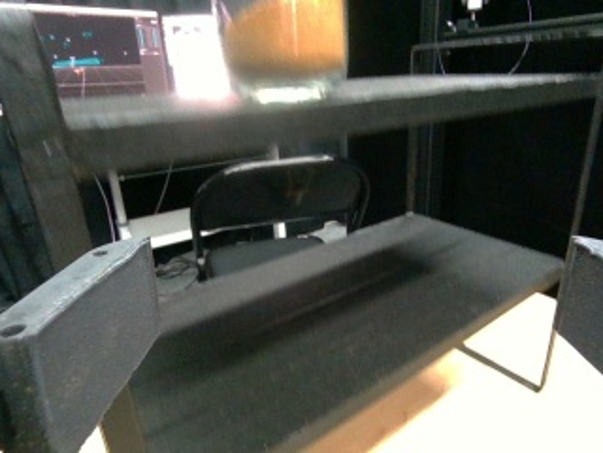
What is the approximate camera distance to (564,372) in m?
0.358

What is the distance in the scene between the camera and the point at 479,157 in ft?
4.505

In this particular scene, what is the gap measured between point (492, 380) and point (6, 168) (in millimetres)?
1784

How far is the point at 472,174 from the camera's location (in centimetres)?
142.0

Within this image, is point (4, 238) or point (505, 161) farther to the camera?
point (4, 238)

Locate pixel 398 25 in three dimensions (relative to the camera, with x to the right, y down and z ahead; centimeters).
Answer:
(36.7, -75.8, 152.7)

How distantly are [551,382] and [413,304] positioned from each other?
0.178m

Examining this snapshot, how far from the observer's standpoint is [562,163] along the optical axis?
113.0 centimetres

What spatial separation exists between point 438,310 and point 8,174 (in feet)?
5.822

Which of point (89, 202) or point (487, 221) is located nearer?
point (487, 221)

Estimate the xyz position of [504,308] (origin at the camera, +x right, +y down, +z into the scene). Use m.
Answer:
(0.138, 0.056, 0.273)

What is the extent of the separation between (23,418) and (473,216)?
1534mm

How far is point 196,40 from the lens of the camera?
5.232ft

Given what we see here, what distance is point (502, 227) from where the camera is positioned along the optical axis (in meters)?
1.350

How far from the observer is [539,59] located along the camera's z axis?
113.4 cm

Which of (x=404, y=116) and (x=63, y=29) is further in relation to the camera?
(x=63, y=29)

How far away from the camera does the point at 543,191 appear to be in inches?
46.95
